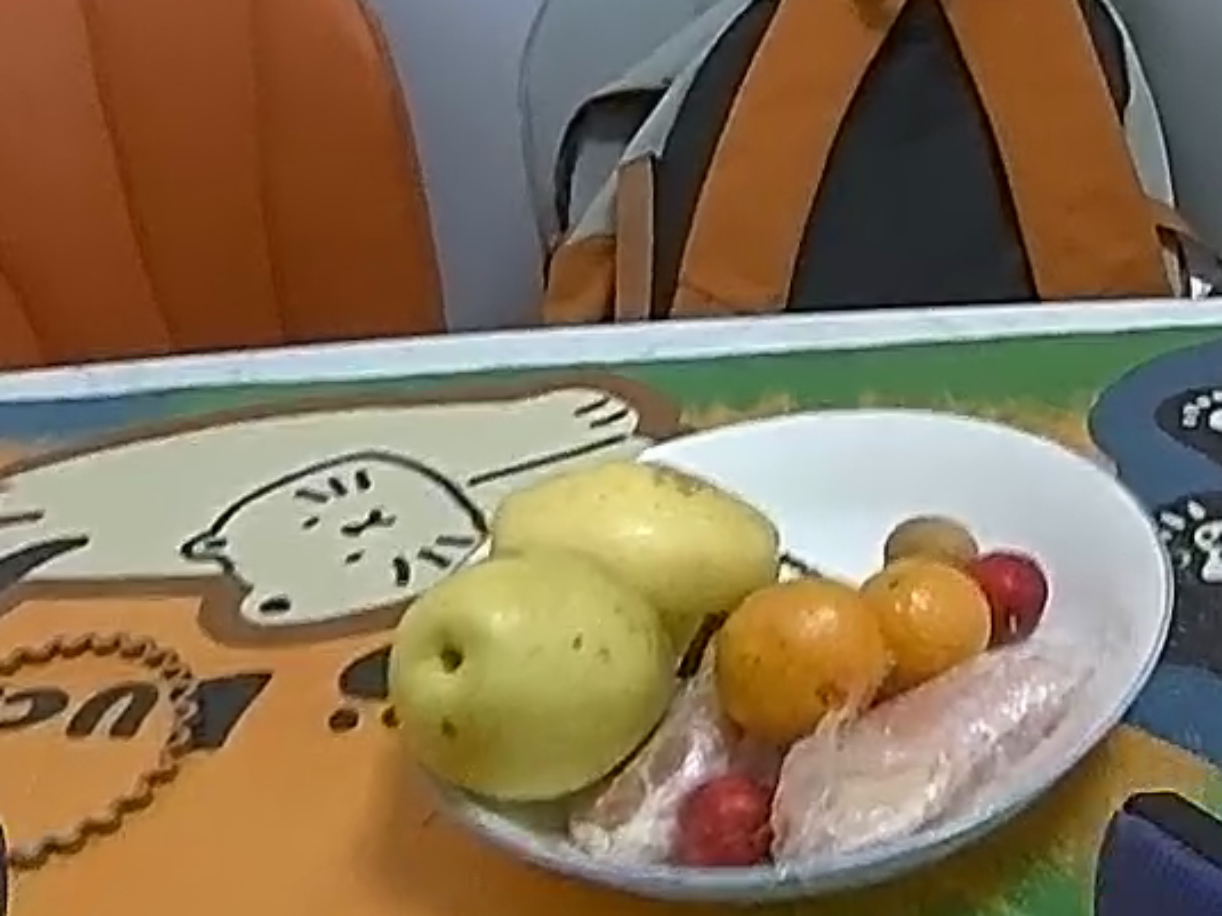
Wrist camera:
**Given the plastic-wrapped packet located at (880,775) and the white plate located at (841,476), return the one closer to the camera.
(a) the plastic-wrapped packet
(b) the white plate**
(a)

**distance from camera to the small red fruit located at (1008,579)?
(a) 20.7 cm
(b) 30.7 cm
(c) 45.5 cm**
(c)

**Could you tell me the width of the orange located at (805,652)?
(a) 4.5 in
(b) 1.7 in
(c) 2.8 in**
(b)

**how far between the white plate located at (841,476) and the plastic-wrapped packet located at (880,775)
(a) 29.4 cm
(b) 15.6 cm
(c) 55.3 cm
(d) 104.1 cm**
(b)

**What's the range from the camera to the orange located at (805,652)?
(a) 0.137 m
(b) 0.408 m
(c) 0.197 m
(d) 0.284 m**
(b)

